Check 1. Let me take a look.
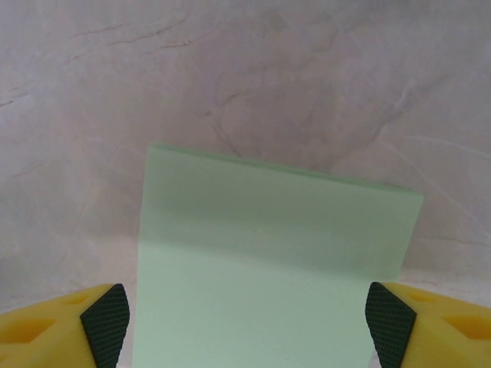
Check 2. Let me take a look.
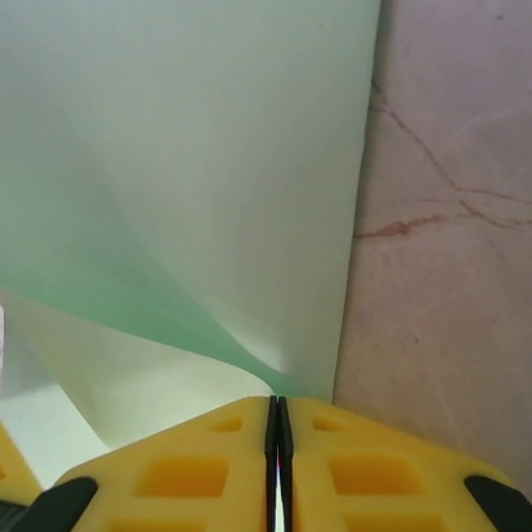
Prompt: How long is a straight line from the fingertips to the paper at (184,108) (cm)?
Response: About 5.7 cm.

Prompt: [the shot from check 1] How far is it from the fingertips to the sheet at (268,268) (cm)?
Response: About 2.2 cm.

